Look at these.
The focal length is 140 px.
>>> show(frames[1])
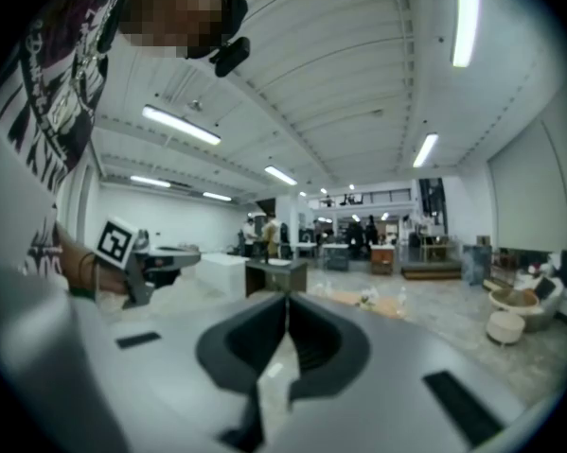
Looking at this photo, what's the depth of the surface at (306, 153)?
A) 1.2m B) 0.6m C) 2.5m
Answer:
C
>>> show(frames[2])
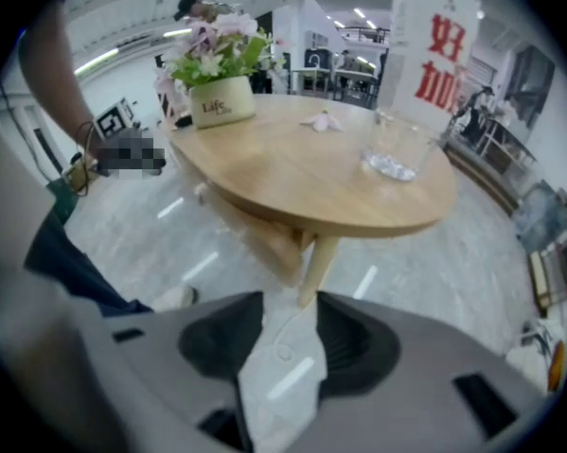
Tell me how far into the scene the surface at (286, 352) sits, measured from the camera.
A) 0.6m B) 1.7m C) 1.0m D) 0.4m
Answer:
D
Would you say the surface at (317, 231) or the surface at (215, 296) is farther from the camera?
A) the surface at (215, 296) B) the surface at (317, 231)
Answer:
A
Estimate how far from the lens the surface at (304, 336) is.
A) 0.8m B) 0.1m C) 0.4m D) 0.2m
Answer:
C
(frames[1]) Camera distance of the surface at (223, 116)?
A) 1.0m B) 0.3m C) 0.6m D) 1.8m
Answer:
D
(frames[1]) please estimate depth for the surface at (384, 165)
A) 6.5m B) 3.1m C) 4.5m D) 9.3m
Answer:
B
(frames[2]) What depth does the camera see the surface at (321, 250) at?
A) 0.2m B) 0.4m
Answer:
A
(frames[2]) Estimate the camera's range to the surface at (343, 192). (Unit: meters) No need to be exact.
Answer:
0.1m
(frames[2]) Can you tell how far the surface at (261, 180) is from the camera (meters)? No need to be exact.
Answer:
0.1m
